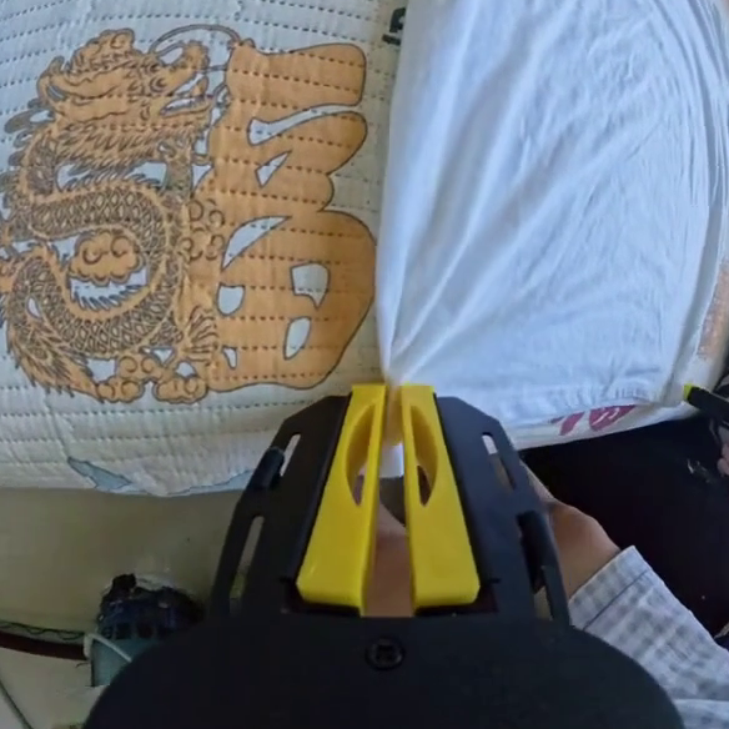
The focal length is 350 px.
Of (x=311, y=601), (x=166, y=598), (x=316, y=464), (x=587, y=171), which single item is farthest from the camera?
(x=166, y=598)

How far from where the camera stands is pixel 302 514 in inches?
2.95

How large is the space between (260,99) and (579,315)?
23.0 centimetres

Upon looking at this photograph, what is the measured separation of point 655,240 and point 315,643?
0.35m

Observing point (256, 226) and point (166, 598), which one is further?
point (166, 598)

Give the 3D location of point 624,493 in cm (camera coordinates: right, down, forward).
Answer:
(58.4, 28.9, 62.0)

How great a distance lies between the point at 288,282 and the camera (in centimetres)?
14.5

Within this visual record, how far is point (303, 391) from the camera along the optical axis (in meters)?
0.16

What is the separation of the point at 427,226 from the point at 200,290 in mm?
104

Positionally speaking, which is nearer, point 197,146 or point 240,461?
point 197,146

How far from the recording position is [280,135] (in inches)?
4.86

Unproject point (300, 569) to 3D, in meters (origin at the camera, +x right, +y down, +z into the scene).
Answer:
(-0.014, 0.042, 0.064)

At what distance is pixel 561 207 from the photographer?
0.589 ft

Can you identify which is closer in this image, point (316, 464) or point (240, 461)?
point (316, 464)

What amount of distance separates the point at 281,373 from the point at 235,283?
1.71 inches

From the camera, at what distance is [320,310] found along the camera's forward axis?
6.05 inches

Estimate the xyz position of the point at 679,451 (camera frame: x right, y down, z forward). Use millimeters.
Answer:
(670, 180, 543)

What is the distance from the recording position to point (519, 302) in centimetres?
19.1

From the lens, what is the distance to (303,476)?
85mm

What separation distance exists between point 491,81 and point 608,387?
0.26 meters

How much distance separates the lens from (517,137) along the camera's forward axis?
6.07 inches

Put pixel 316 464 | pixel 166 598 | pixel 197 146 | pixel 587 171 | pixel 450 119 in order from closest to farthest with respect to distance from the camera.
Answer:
pixel 316 464 < pixel 197 146 < pixel 450 119 < pixel 587 171 < pixel 166 598

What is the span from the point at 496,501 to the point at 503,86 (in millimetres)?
192
